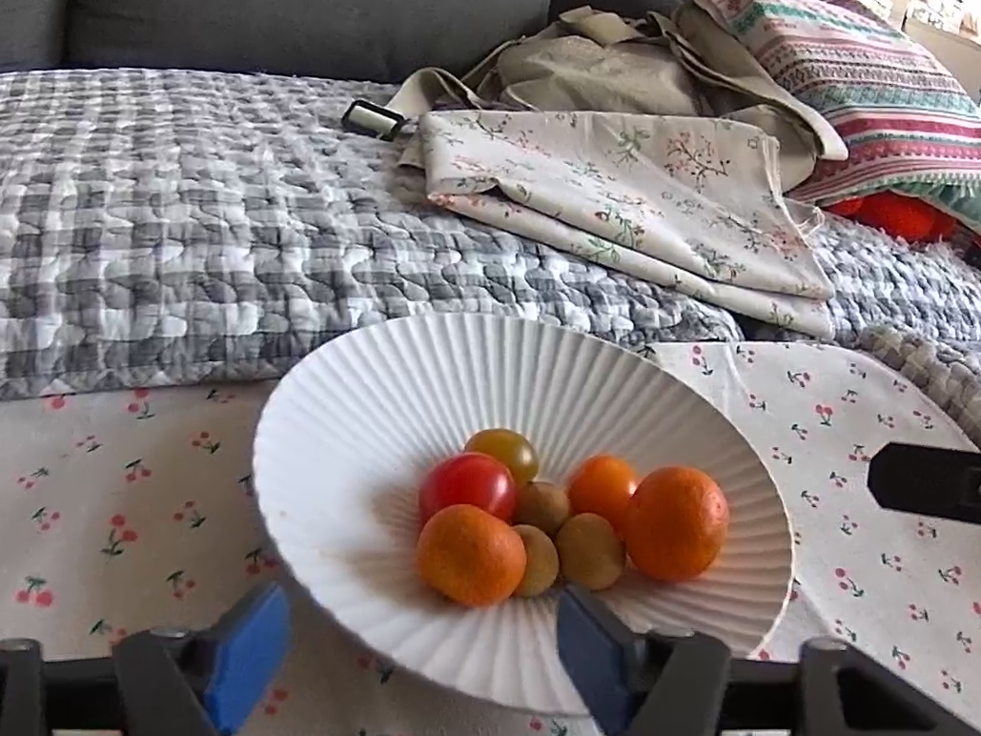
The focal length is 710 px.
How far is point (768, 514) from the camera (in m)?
0.27
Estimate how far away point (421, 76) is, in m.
0.66
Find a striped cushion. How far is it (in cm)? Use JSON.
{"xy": [881, 87], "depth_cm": 54.4}
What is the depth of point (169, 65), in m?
0.68
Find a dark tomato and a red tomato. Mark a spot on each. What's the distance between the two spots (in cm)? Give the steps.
Dark tomato: pixel (501, 452), depth ≈ 29.1 cm
Red tomato: pixel (466, 485), depth ≈ 26.4 cm
Offset in the image plane ≈ 2.0 cm
Depth offset = 29.1 - 26.4 = 2.7 cm
Total distance = √(offset in the image plane² + depth offset²) = √(2.0² + 2.7²) = 3.4 cm
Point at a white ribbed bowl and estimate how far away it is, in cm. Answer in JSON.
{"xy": [357, 401], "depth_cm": 30.1}
